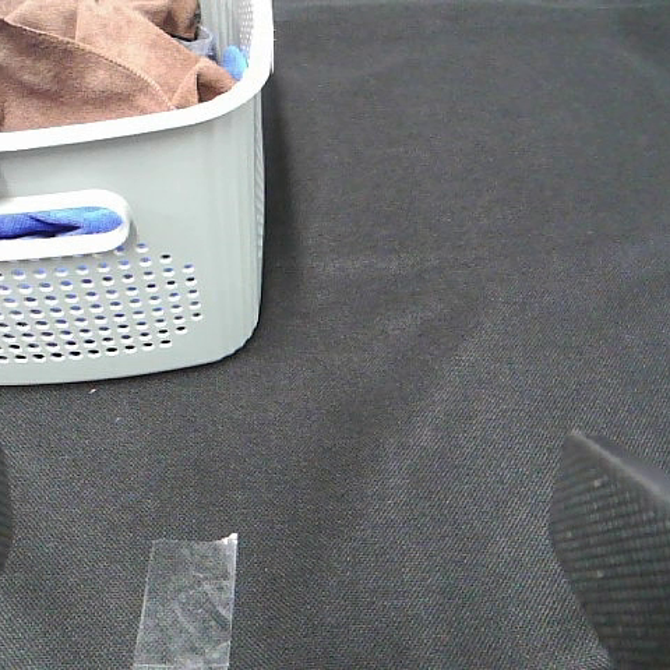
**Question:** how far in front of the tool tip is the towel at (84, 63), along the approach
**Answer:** ~36.6 cm

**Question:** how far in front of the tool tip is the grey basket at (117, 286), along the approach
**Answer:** ~23.5 cm

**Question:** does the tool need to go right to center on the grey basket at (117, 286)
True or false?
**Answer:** False

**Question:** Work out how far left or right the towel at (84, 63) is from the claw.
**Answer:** Left 12.0 cm

